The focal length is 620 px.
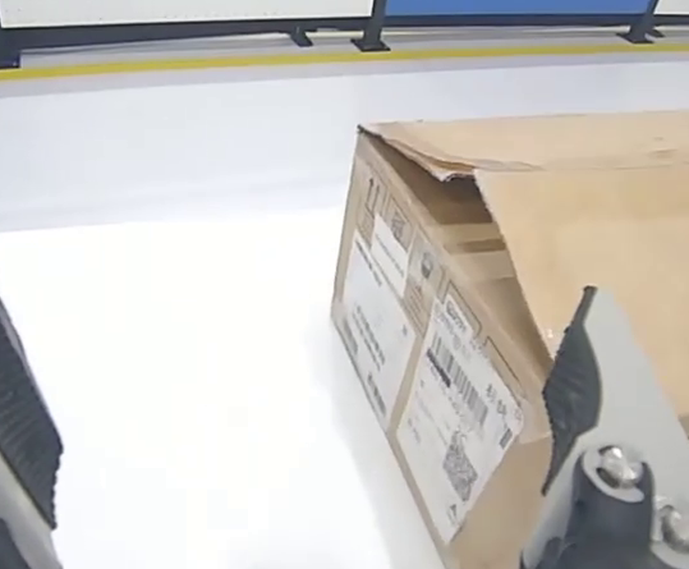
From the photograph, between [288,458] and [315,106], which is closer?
[288,458]

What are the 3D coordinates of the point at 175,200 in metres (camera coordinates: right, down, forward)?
(-0.445, -0.225, 1.583)

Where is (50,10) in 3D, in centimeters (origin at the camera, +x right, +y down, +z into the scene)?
(-105.9, -99.4, 205.9)

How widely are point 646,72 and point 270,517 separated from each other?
285.8 centimetres

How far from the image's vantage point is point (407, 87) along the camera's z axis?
7.452 feet

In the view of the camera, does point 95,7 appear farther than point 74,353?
Yes

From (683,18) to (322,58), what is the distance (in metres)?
1.862

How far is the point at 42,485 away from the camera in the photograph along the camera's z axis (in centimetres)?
10.0

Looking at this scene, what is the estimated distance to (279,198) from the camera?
5.426 feet

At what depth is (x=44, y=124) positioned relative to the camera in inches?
70.21

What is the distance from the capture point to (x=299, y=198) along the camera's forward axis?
1.667 metres

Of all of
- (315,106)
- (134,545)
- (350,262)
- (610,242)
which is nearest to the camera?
(610,242)

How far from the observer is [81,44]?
7.196ft

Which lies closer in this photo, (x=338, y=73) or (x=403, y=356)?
(x=403, y=356)

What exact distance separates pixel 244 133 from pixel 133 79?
0.530 meters

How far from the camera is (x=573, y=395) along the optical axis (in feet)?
0.382

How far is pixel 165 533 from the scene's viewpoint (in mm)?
343

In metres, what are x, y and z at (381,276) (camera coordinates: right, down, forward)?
(0.022, -0.005, 0.375)

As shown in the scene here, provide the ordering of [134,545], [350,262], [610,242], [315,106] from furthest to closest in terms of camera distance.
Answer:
[315,106]
[350,262]
[134,545]
[610,242]

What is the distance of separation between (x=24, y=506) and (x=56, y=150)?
1.840 m

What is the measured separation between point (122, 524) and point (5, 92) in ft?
6.627

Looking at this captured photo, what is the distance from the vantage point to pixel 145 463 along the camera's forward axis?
0.372 m

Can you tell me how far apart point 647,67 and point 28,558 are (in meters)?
3.116
